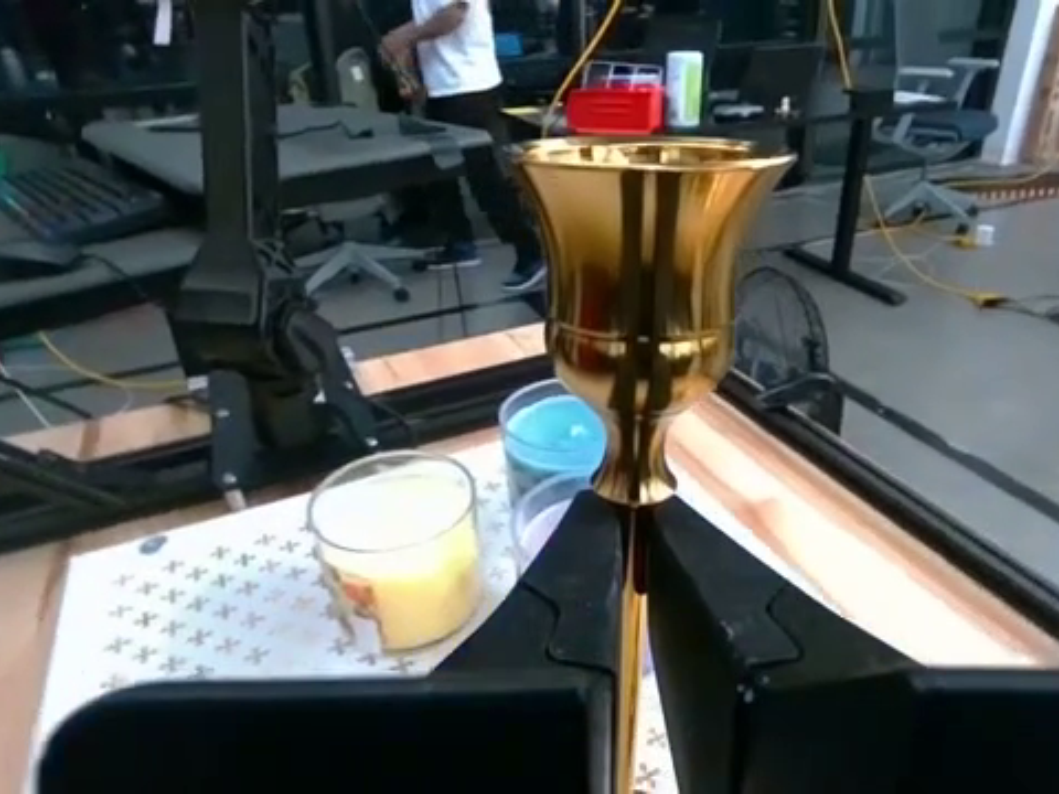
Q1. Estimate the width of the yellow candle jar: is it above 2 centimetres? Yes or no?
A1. yes

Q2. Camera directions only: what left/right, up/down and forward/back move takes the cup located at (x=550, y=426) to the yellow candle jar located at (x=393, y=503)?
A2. 4.9 centimetres to the left, 2.3 centimetres down, 4.2 centimetres back

